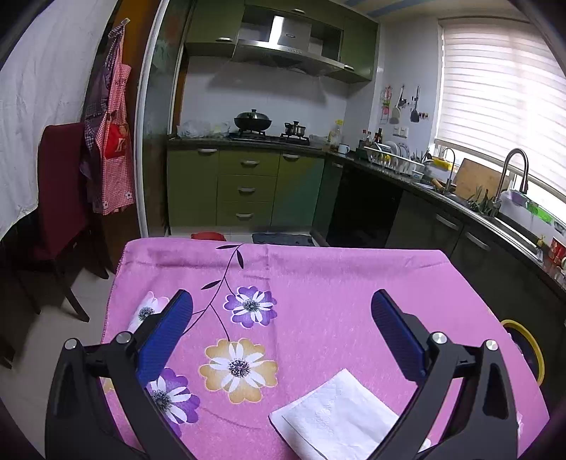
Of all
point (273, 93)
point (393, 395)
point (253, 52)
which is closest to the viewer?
point (393, 395)

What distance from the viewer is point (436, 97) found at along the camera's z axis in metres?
1.10

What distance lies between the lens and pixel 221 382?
0.16 metres

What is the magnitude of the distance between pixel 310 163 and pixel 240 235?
837 mm

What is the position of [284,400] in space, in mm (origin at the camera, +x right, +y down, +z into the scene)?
(3, 147, 149)

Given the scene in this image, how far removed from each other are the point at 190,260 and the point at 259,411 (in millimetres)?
217

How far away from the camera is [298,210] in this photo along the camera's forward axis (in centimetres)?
189.1

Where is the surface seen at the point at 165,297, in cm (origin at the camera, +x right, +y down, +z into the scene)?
(-14.3, 8.0, 23.3)

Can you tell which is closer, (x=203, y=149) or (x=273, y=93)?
(x=203, y=149)

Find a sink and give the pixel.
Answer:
[514, 233]

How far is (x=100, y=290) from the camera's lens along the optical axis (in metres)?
0.96

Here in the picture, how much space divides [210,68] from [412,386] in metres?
2.30

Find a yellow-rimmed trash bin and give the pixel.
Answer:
(524, 347)

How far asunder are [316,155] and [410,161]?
759mm

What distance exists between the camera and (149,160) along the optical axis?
1048 millimetres

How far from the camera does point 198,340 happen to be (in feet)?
0.63

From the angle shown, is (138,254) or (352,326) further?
(138,254)

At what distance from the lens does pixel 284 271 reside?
1.011 ft

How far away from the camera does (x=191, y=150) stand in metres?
1.40

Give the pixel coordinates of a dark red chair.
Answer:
(60, 198)
